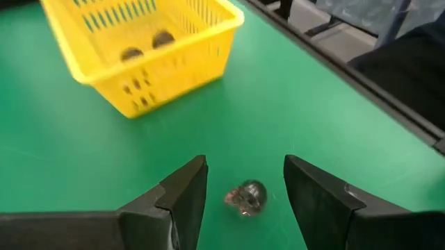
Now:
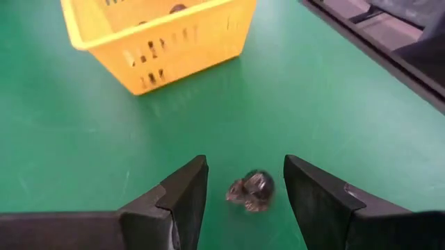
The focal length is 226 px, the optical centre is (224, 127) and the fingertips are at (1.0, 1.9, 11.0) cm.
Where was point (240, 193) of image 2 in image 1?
[236, 201]
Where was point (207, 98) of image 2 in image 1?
[195, 117]
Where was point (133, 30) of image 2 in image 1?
[130, 63]
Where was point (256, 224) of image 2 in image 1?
[250, 229]
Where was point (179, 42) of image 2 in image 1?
[169, 70]
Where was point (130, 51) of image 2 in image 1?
[126, 81]
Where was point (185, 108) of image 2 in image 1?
[175, 127]
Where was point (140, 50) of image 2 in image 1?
[135, 79]
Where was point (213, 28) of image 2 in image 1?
[199, 57]
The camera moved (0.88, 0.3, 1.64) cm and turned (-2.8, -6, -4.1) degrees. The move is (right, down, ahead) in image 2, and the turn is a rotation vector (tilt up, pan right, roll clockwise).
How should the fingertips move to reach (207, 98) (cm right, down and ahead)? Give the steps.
Same point in image 1: (195, 117)
Lens distortion: small
With the camera's turn undone = (195, 117) rotated by (2.8, 6, 4.1) degrees = (220, 105)
Parallax in x = 220 - 207 = 13 px
Pixels from centre = 220 - 224 = -4 px
Depth = (focal length × move right - pixels from centre × move ahead) / parallax = (226 × 0.88 - (-4) × 1.64) / 13 = (198.88 - (-6.56)) / 13 = 205.44 / 13 = 15.8 cm
Right of the camera = (x - centre x) × depth / focal length = (207 - 224) × 15.8 / 226 = -1.2 cm
Down from the camera = (y - centre y) × depth / focal length = (98 - 127) × 15.8 / 226 = -2.0 cm
Offset = (right, down, depth) - fingertips = (-1.2, -2.0, 15.8) - (1.0, 1.9, 11.0) = (-2.2, -3.9, 4.8) cm
If I closed now, would that point be between the fingertips? no
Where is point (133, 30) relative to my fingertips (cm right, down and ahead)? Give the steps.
Same point in image 1: (130, 63)
Lens distortion: small
With the camera's turn undone = (130, 63) rotated by (2.8, 6, 4.1) degrees = (160, 48)
Parallax in x = 160 - 133 = 27 px
Pixels from centre = 160 - 224 = -64 px
Depth = (focal length × move right - pixels from centre × move ahead) / parallax = (226 × 0.88 - (-64) × 1.64) / 27 = (198.88 - (-104.96)) / 27 = 303.84 / 27 = 11.3 cm
Right of the camera = (x - centre x) × depth / focal length = (133 - 224) × 11.3 / 226 = -4.5 cm
Down from the camera = (y - centre y) × depth / focal length = (30 - 127) × 11.3 / 226 = -4.9 cm
Offset = (right, down, depth) - fingertips = (-4.5, -4.9, 11.3) - (1.0, 1.9, 11.0) = (-5.5, -6.8, 0.3) cm
If I closed now, would that point be between the fingertips? no
